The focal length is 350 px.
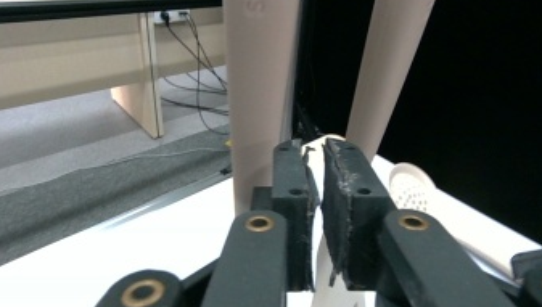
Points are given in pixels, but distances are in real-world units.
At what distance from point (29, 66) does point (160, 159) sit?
2.094ft

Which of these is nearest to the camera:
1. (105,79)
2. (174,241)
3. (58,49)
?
(174,241)

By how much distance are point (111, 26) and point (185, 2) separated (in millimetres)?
521

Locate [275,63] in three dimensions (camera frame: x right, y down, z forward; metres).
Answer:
(0.001, -0.024, 0.092)

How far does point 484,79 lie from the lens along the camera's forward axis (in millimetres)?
1060

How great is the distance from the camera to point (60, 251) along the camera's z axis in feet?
1.476

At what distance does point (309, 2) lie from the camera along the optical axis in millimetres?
1365

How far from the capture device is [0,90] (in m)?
1.308

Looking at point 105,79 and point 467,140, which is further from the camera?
point 105,79

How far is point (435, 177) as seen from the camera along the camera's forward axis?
129.8 cm

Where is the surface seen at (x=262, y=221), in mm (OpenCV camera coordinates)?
(-2, 14, 73)

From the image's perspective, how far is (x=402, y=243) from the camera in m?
0.065

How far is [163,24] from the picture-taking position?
5.078 ft

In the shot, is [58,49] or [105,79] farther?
[105,79]

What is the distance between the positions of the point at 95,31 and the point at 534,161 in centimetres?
164.1

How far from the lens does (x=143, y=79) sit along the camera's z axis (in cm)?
165.1

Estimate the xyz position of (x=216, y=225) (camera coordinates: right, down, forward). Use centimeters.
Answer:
(-7.6, 10.1, 49.7)

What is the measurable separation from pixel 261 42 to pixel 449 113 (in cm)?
126.3

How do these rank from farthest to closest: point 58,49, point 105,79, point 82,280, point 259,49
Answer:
1. point 105,79
2. point 58,49
3. point 82,280
4. point 259,49

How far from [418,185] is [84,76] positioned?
142.1 centimetres

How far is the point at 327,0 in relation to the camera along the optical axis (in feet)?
4.545

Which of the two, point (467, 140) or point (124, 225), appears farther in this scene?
point (467, 140)

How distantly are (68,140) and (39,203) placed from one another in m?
0.468
